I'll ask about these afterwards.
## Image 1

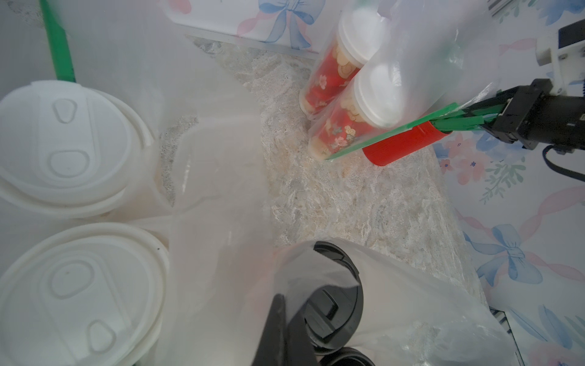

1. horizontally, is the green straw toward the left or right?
left
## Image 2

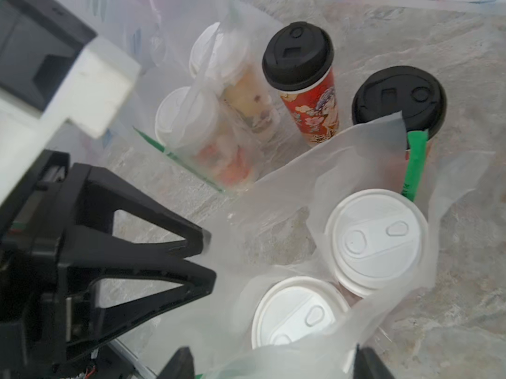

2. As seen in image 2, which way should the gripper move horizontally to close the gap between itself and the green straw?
right
